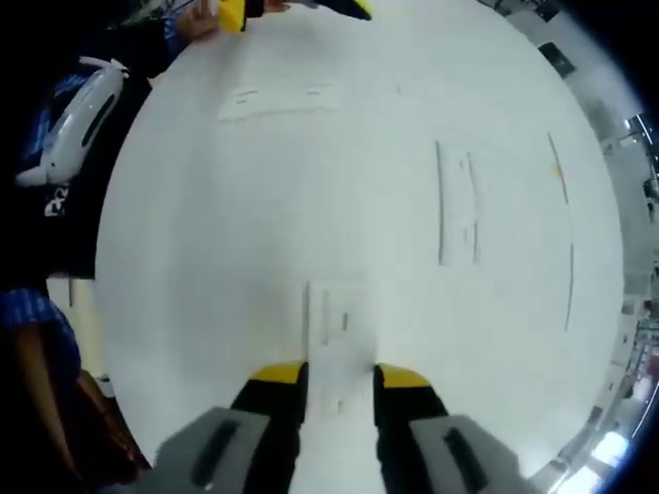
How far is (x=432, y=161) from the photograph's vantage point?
0.142m

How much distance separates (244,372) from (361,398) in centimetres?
8.2

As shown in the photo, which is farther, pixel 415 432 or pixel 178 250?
pixel 178 250

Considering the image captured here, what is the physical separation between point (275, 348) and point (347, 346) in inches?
1.86

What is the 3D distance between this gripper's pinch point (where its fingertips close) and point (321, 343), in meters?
0.021

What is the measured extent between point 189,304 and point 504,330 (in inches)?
10.01

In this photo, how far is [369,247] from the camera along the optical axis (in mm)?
136

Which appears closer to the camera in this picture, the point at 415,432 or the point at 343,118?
the point at 415,432

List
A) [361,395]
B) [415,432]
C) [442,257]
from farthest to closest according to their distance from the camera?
1. [442,257]
2. [361,395]
3. [415,432]

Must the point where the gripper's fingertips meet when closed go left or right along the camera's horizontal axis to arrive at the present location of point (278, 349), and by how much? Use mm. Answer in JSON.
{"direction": "left", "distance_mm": 49}

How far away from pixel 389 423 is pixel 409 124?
0.635ft

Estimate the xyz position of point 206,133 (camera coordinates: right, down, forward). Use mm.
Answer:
(-108, -108, 133)

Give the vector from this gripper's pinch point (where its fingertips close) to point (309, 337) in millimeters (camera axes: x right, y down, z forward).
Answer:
(-28, -8, 3)

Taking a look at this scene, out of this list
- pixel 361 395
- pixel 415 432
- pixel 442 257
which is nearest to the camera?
pixel 415 432

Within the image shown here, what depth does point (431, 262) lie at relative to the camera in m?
0.138

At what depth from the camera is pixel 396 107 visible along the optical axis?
143 millimetres

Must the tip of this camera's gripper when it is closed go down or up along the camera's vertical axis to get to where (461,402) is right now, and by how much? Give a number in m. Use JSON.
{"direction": "down", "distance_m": 0.068}

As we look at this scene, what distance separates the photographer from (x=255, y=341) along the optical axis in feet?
0.427

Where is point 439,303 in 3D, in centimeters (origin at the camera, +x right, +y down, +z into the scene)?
(7.2, 2.9, 13.8)

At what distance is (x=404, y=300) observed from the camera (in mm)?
136

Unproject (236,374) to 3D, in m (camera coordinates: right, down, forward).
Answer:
(-0.071, 0.080, 0.128)

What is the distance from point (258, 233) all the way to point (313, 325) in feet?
0.225

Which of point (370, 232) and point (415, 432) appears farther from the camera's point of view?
point (370, 232)

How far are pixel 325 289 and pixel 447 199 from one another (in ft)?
0.360

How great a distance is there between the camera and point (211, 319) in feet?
0.423

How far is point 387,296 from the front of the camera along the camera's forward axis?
136 millimetres

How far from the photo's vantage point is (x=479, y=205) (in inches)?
5.62
